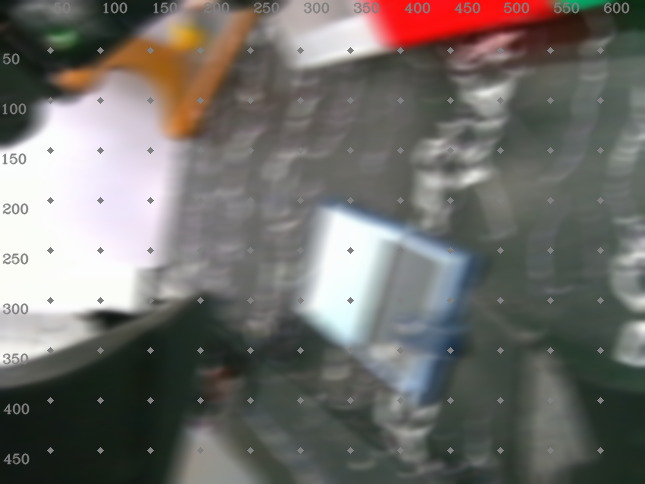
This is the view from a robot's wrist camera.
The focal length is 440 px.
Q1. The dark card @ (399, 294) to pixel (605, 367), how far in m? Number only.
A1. 0.220

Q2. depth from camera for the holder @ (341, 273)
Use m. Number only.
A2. 0.346

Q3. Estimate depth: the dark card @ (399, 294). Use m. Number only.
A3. 0.293

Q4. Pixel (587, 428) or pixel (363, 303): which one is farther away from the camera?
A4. pixel (363, 303)

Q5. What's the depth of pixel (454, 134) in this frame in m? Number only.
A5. 0.281

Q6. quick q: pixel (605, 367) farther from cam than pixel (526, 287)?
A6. no

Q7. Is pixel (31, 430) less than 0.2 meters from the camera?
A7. yes

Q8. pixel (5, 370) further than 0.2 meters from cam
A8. no

